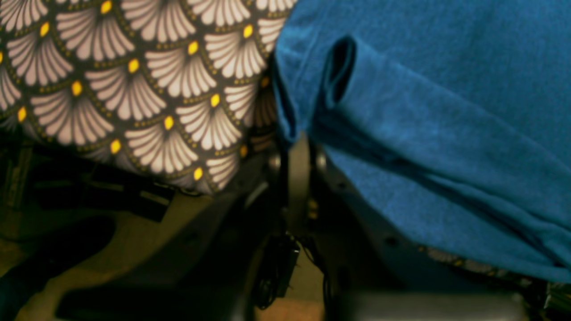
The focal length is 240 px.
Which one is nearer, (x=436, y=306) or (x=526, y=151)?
(x=436, y=306)

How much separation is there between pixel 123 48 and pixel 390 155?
0.143m

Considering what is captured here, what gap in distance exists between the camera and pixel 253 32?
0.417 ft

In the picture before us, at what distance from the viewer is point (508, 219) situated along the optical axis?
15.3 centimetres

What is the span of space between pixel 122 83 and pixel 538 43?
0.252 m

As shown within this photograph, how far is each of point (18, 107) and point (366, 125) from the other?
0.522ft

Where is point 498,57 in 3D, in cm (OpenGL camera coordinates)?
(13.1, 6.7, -15.0)

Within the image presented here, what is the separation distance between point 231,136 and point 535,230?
0.203 metres

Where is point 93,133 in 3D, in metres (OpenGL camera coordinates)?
(-0.092, 0.014, -0.113)

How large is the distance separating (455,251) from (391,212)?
0.054 meters

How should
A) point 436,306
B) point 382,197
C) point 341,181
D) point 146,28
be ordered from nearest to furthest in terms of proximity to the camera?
point 436,306
point 341,181
point 146,28
point 382,197

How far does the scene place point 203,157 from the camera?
12.8 centimetres

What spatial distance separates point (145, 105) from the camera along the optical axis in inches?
4.63

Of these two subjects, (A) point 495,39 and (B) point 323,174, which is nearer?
(B) point 323,174

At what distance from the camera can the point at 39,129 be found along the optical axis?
10.7 centimetres

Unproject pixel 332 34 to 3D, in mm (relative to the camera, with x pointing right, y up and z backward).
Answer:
(22, 66, -125)

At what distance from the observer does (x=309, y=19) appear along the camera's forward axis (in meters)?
0.127

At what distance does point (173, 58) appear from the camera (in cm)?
11.9

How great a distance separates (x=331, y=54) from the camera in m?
0.121

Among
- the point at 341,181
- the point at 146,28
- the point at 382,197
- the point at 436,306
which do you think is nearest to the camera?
the point at 436,306

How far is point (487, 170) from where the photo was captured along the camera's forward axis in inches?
5.84

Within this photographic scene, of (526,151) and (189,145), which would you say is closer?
(189,145)

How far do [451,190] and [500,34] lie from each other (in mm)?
104
